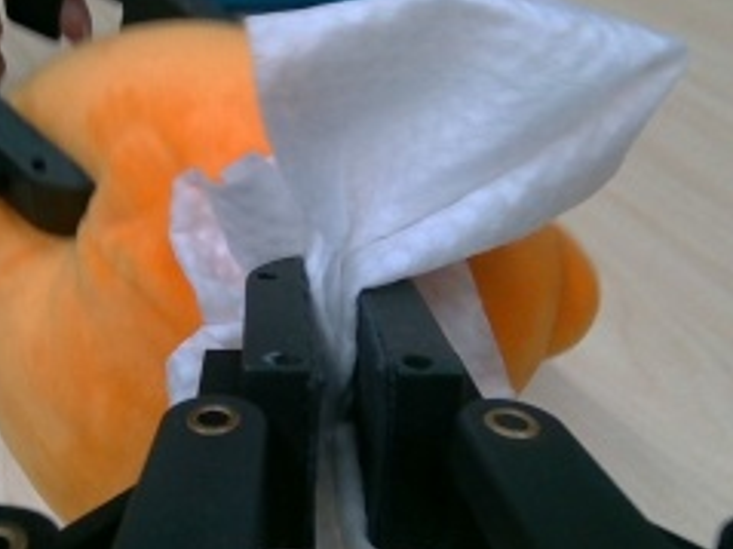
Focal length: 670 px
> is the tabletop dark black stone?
No, the tabletop is a pale, light wood colour.
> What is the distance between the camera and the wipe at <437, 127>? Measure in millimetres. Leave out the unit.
101
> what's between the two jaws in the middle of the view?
a thin sheet of cloth or tissue
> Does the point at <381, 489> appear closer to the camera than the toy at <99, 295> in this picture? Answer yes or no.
Yes
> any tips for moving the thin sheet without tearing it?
keep a gentle grip and move slowly
